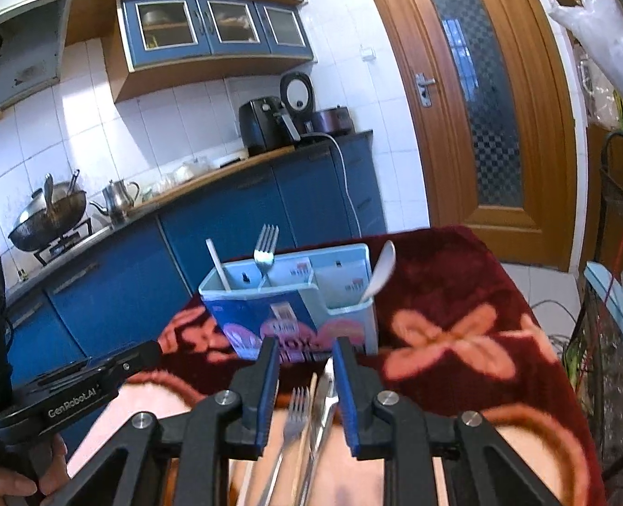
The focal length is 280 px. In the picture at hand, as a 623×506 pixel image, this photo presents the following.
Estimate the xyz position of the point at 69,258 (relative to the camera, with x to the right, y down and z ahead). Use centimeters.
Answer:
(-58.9, 0.1, 49.9)

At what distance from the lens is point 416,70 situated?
1.125m

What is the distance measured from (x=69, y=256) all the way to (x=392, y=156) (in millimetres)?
1539

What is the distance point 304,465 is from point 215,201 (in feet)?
2.595

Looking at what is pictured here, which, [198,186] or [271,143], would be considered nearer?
[198,186]

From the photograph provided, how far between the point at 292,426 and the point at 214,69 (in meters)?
1.434

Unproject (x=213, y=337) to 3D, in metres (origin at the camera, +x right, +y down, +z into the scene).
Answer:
(-0.157, 0.133, 0.416)

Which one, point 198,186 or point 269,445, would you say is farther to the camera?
point 198,186

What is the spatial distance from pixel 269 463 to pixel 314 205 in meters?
1.069

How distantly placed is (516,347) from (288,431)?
25.0 cm

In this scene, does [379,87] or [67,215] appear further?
[379,87]

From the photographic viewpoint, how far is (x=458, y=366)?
238 millimetres

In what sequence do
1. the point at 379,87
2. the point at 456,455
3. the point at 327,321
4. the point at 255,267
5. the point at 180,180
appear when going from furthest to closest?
1. the point at 379,87
2. the point at 180,180
3. the point at 255,267
4. the point at 327,321
5. the point at 456,455

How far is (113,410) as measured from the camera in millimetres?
283

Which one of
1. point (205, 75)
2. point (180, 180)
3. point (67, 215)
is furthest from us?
point (205, 75)

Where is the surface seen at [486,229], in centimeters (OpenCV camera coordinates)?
(92.8, -14.3, 129.0)

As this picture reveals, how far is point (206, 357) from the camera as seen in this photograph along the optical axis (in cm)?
35.8

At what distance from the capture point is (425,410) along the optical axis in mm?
209

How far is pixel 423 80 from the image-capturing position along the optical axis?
3.712ft

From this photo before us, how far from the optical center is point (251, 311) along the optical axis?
0.918 feet

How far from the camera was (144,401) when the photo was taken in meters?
0.294

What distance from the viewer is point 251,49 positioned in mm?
1075

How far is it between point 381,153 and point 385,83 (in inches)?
16.38
